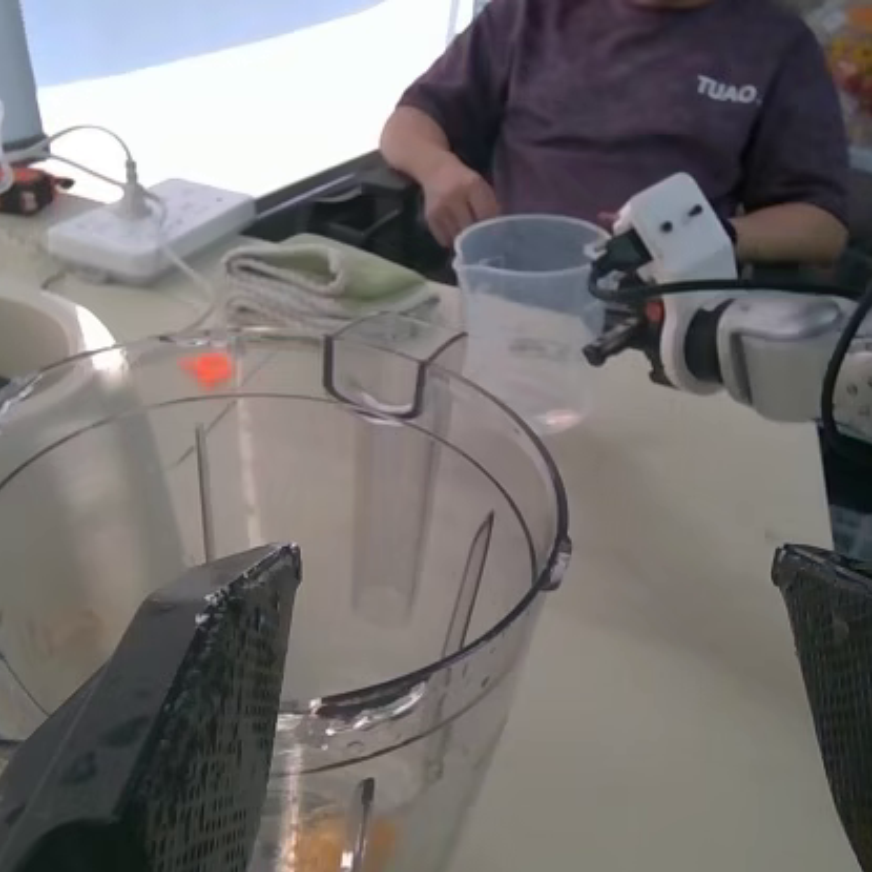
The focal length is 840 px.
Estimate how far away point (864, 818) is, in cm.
7.9
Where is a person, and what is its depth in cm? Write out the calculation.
Pixel: (629, 106)
Endpoints: (390, 119), (846, 133)
Size in pixels = √((846 − 390)² + (133 − 119)²) = 456 px
Physical size ≈ 58.0 cm
Distance = focal length × physical size ÷ size in pixels = 840 × 58.0 ÷ 456 = 106.8 cm
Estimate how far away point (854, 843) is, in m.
0.08
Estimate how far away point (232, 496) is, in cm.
25.0
